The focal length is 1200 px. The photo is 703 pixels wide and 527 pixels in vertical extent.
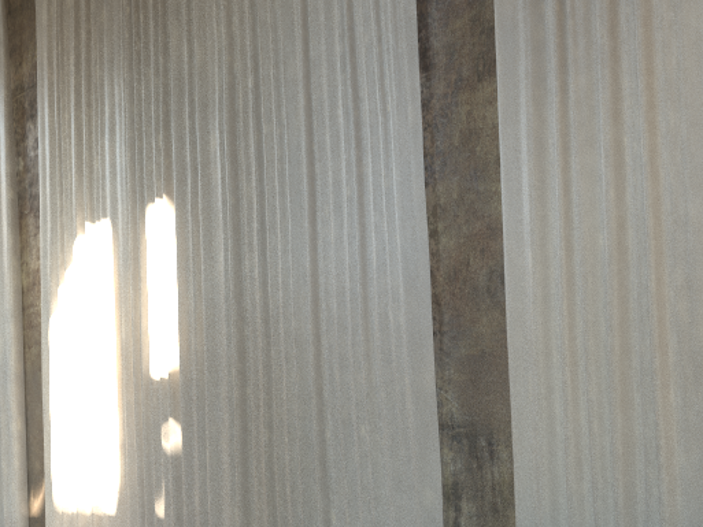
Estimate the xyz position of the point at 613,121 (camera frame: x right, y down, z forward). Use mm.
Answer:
(1897, -1028, 8729)

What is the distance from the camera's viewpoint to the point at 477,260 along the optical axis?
1002 centimetres

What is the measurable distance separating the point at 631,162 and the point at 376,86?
3044 millimetres

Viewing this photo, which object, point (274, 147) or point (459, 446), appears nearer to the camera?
point (459, 446)

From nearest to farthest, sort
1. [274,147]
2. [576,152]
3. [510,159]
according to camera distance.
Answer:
[576,152]
[510,159]
[274,147]

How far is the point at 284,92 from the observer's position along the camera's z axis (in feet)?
39.6

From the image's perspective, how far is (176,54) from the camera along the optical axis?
45.3 feet

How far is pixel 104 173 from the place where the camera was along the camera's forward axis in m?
15.1

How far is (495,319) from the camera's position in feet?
32.2

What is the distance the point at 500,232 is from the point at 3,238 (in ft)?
32.2

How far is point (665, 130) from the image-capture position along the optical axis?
27.6 feet

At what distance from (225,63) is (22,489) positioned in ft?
23.8

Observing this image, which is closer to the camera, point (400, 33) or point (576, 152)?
point (576, 152)

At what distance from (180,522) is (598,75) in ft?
23.3

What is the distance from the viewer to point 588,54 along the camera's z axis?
9034 millimetres

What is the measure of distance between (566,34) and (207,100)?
5120mm

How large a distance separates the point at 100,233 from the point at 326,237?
4.64 metres

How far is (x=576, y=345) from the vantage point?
8884mm

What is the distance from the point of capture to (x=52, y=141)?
1630cm

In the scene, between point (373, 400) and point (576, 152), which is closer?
point (576, 152)

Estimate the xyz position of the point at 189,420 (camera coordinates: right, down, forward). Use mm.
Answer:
(-1763, 1728, 13185)

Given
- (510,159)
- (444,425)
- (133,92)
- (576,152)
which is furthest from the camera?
(133,92)

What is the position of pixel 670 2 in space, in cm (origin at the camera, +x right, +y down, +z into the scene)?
(223, -182, 845)
